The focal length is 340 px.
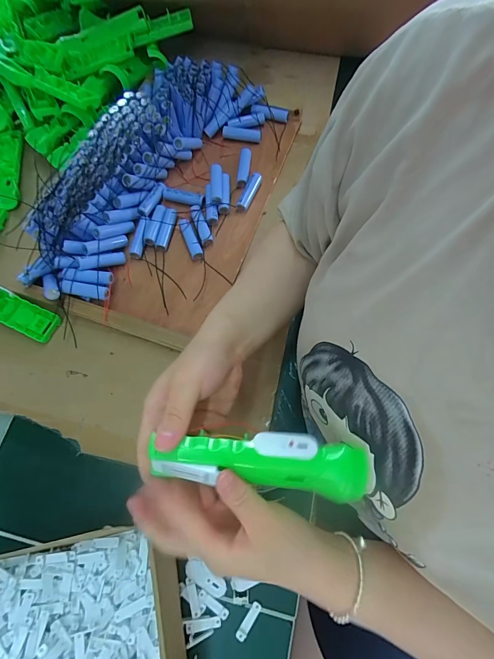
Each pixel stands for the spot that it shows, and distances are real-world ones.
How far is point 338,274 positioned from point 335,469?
15.0 centimetres

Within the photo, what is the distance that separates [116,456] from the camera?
42.5 cm

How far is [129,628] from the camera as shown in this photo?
331mm

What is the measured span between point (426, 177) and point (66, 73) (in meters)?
0.653

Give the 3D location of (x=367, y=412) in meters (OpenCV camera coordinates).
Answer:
(0.093, 0.064, 0.260)

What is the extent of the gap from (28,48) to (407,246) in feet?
2.485

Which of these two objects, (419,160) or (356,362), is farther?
(356,362)

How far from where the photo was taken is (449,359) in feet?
0.650

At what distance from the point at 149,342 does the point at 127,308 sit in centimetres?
6.0

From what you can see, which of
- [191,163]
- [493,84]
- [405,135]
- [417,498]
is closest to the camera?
[493,84]

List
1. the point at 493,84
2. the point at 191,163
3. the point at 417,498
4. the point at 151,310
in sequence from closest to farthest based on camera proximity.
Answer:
the point at 493,84 < the point at 417,498 < the point at 151,310 < the point at 191,163

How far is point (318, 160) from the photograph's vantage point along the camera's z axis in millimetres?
257

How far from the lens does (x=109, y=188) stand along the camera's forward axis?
486 millimetres

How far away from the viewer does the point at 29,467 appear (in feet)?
1.365

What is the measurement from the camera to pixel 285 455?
9.99 inches

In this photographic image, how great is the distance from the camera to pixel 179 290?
0.494 meters

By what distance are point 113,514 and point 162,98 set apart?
602 millimetres

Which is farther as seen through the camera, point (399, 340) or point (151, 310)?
point (151, 310)

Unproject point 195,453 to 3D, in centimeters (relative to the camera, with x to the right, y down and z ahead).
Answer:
(-3.9, 9.3, 25.4)

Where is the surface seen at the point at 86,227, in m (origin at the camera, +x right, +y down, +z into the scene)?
(-0.225, -0.143, 0.475)

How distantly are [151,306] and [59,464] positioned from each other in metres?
0.232

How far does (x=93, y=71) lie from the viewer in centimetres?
57.3
